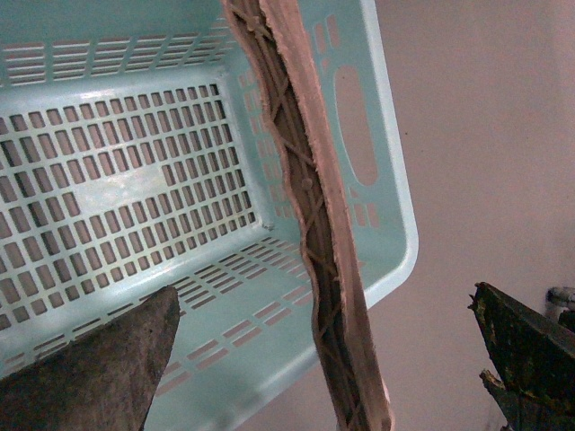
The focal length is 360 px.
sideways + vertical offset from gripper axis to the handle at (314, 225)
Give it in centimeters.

left 0.2 cm, then up 1.4 cm

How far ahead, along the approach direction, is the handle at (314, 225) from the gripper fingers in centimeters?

0.9 cm

